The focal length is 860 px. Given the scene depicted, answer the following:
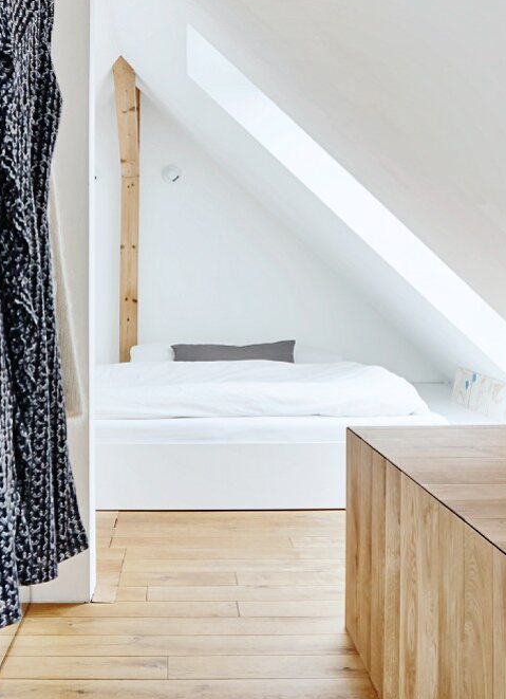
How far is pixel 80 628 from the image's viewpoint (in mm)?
2633

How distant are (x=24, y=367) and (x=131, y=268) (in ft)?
15.2

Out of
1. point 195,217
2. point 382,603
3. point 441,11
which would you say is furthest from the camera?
point 195,217

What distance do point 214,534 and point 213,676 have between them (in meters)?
1.16

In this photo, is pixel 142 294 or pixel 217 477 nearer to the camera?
pixel 217 477

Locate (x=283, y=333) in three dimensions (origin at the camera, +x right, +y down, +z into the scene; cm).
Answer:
(20, -11, 581)

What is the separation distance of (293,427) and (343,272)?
6.33ft

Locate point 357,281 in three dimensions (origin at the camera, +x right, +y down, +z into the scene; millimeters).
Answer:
(659, -430, 5424)

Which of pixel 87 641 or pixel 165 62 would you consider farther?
pixel 165 62

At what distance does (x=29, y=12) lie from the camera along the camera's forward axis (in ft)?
3.80

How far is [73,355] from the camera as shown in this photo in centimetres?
124

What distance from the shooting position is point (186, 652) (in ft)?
8.04

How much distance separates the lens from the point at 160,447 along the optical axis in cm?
376

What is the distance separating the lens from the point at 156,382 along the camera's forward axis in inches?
170

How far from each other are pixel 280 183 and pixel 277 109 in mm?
434

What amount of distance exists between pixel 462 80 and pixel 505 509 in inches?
30.7

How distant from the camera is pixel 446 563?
5.36ft

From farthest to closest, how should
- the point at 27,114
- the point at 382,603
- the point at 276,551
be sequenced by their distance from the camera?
1. the point at 276,551
2. the point at 382,603
3. the point at 27,114

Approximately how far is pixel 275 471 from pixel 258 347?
1636mm

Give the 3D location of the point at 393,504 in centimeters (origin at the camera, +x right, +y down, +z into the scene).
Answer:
(33, 36, 207)

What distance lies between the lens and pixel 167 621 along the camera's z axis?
2.67m

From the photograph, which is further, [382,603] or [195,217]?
[195,217]

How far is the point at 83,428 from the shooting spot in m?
2.84
